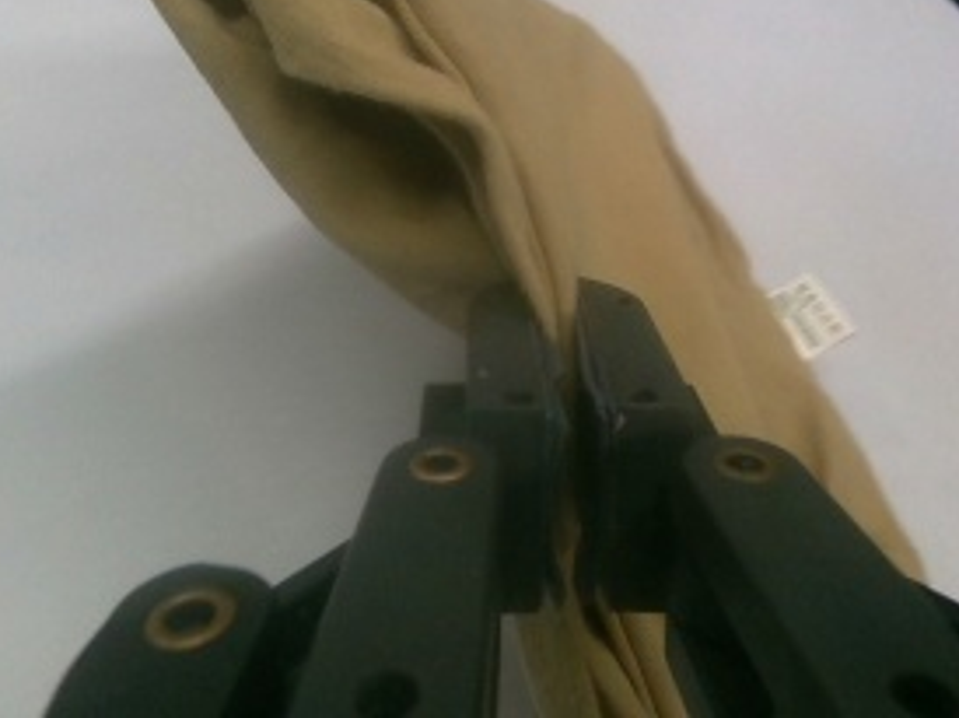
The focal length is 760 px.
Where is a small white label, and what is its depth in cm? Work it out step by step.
Position in the image: (806, 313)
Edge pixels: (788, 281), (831, 346)
Size in the image = √((831 − 788)² + (346 − 281)²) = 78 px
Actual size ≈ 2.6 cm
Distance from the camera = focal length × actual size / size in the image = 760 × 2.6 / 78 = 25.3 cm
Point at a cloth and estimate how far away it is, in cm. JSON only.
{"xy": [505, 141], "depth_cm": 10.7}
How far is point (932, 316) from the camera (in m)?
0.278
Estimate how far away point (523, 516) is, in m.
0.079
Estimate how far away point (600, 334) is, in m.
0.094
